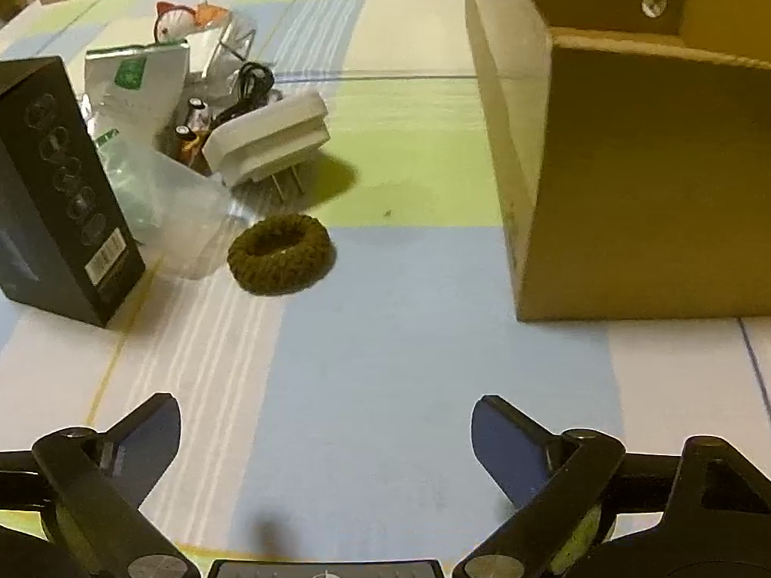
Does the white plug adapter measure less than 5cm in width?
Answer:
Yes.
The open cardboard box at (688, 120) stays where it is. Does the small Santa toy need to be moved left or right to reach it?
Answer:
Right.
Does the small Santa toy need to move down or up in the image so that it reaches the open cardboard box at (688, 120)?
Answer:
Down.
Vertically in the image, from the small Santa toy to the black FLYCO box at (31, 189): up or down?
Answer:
Down.
